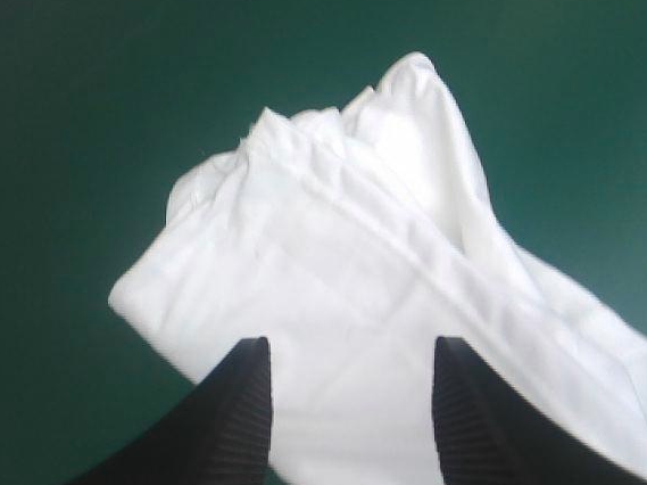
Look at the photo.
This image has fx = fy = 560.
From the tips of the fingers, how far forward along the approach axis is the T-shirt seen at (365, 290)?
=> roughly 6.4 in
Q: lateral offset of the T-shirt seen at (365, 290) from the end effector's fingertips.
=> 0.4 in to the right
